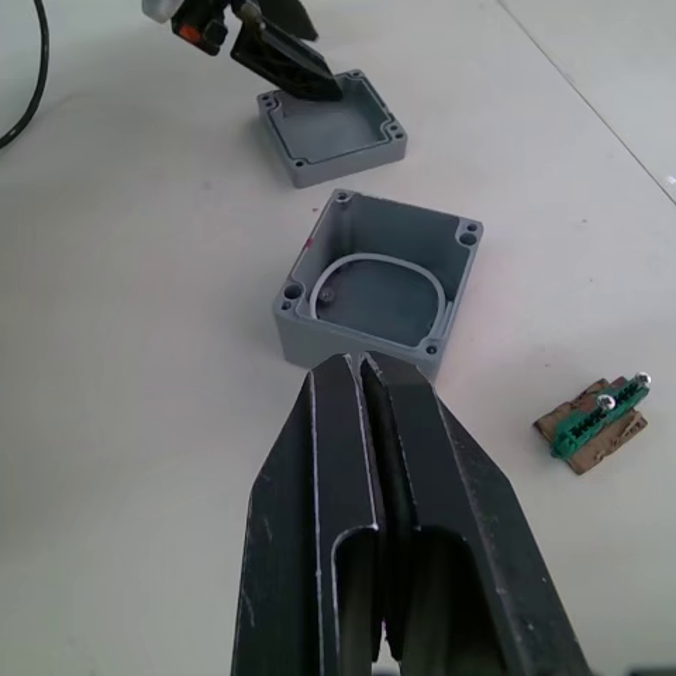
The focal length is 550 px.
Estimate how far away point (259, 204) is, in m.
0.317
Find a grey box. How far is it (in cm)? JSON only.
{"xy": [378, 278], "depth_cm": 27.3}
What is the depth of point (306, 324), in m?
0.227
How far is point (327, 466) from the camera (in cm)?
6.5
